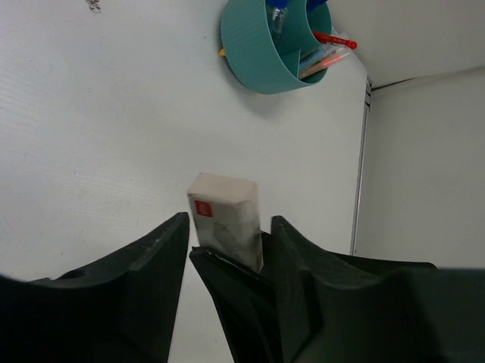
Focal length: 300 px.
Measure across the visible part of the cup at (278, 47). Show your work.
True size ≈ 11.8 cm
Opposite edges: (223, 47), (316, 47)
Apparent size = 316 - 223 = 93 px
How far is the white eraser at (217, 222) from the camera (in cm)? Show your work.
True size ≈ 3.0 cm
Opposite edges: (195, 225), (259, 219)
Apparent size = sqrt((259 - 195)^2 + (225 - 219)^2) = 64 px
Distance = focal length * true size / apparent size = 300 * 3.0 / 64 = 14.1 cm
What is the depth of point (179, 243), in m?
0.129
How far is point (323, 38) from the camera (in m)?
0.349
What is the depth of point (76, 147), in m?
0.276
